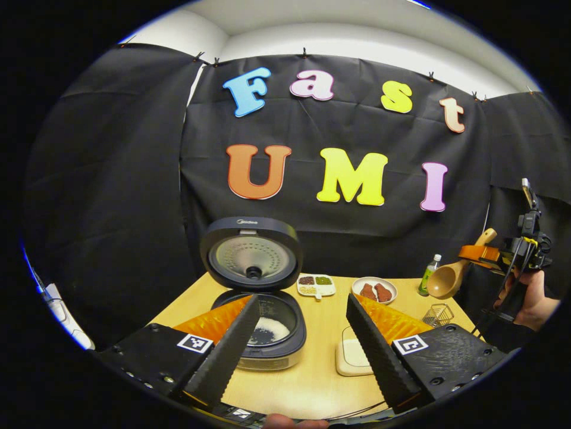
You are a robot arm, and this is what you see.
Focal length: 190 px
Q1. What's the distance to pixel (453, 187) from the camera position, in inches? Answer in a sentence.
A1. The distance between the lens and pixel (453, 187) is 27.3 in.

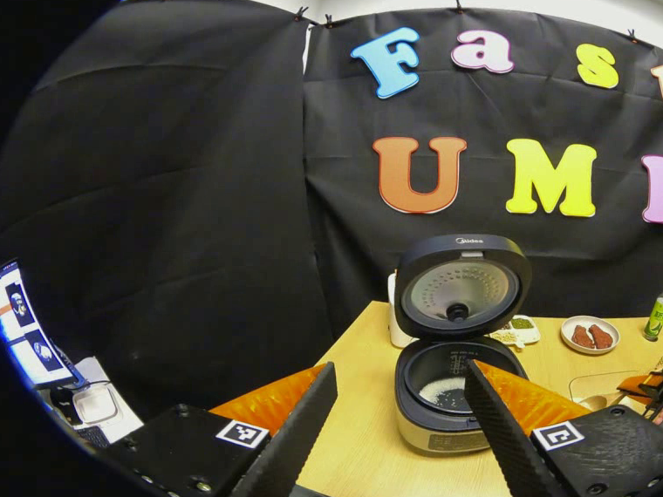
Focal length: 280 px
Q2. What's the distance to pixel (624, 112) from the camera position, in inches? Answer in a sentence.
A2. The distance between the lens and pixel (624, 112) is 16.7 in.

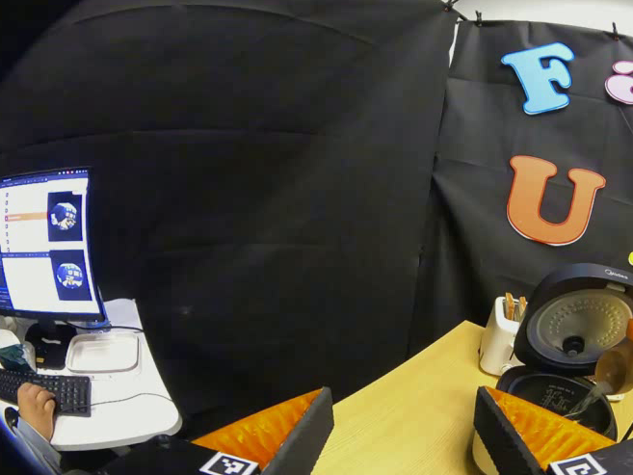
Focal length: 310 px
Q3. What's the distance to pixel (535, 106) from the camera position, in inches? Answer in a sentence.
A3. The distance between the lens and pixel (535, 106) is 29.6 in.

